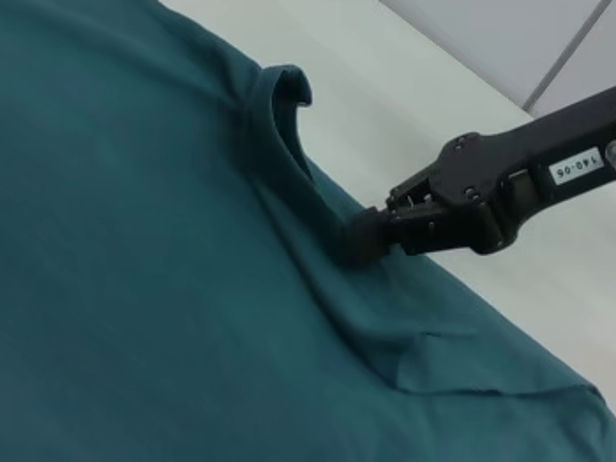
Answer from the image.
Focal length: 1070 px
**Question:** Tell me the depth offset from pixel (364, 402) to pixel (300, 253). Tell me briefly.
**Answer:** Roughly 6.5 centimetres farther from the camera.

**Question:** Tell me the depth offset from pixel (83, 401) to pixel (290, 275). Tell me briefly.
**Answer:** Roughly 12.5 centimetres farther from the camera.

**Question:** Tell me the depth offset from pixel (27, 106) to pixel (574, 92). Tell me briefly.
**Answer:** Roughly 36.8 centimetres farther from the camera.

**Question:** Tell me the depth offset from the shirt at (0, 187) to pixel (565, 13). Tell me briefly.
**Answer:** Roughly 41.3 centimetres farther from the camera.

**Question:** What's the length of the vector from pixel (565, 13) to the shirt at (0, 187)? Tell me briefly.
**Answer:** About 54.0 centimetres.

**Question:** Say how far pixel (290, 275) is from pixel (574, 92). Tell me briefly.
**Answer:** Roughly 44.1 centimetres.

